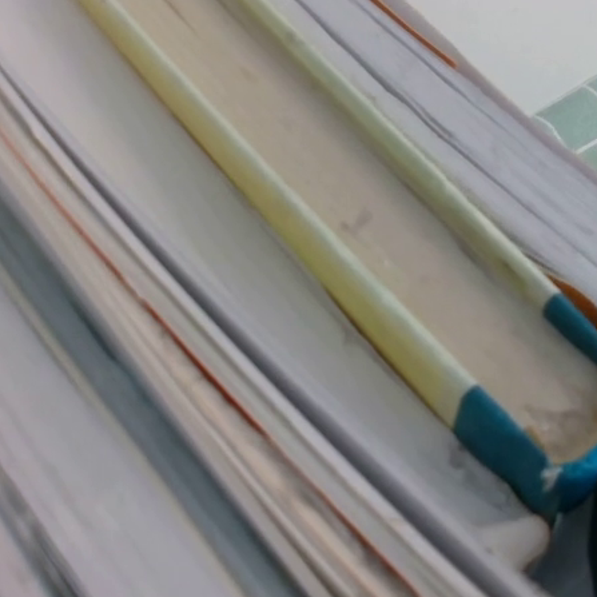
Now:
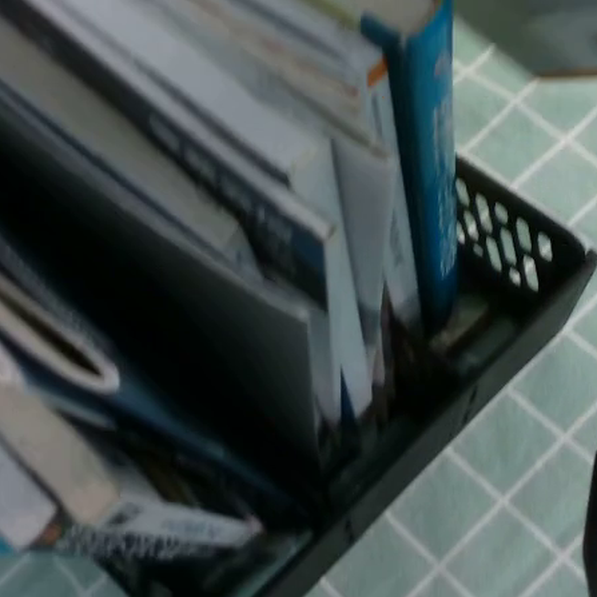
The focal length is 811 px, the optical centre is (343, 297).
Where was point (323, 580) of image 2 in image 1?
out of view
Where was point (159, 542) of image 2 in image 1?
out of view
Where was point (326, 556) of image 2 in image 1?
out of view
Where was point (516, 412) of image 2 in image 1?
out of view
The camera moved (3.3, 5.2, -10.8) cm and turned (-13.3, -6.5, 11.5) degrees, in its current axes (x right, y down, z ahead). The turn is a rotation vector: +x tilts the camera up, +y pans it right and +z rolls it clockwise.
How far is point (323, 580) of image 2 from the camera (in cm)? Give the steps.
In image 1: out of view, so can't triangulate
Depth by eye ≈ 44.1 cm
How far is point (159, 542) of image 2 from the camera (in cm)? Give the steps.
In image 1: out of view, so can't triangulate
Depth by eye ≈ 26.7 cm
